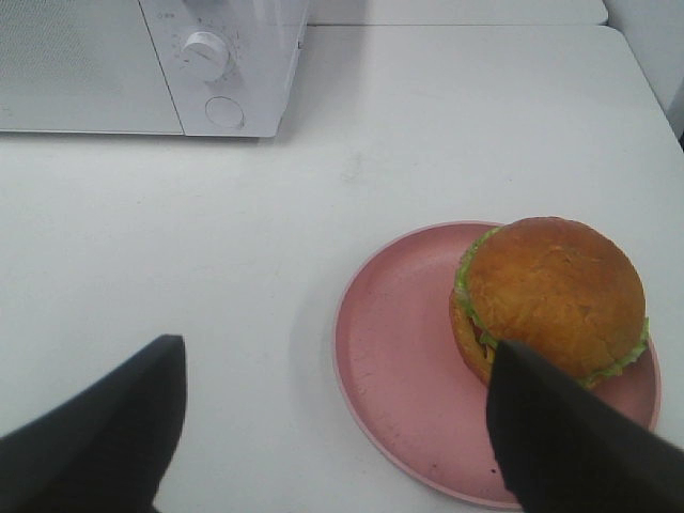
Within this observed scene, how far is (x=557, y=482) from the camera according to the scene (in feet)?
0.31

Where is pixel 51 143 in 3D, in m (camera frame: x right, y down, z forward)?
(-0.298, -0.096, 0.554)

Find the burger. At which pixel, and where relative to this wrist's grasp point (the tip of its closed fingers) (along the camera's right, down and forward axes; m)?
[550, 294], offset (0.114, 0.000, 0.174)

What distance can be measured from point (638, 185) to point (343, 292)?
29.2 cm

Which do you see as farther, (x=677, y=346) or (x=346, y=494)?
(x=677, y=346)

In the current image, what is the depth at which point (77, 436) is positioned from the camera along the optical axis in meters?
0.07

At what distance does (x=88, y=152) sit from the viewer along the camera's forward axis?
1.783 feet

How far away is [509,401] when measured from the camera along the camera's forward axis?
11.1cm

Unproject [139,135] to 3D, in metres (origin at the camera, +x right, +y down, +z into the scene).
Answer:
(-0.209, -0.105, 0.556)

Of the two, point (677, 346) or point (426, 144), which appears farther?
point (426, 144)

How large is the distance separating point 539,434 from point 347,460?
0.872 feet

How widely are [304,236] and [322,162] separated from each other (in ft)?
0.30

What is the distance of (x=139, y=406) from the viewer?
89 mm

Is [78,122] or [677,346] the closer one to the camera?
[677,346]

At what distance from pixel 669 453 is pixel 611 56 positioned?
2.081 ft

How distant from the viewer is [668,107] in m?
0.55

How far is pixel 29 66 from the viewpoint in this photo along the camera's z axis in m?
0.47

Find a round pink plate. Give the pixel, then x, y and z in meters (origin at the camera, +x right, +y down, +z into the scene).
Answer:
[395, 354], at (0.038, 0.084, 0.381)

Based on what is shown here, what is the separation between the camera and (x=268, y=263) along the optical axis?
17.49 inches
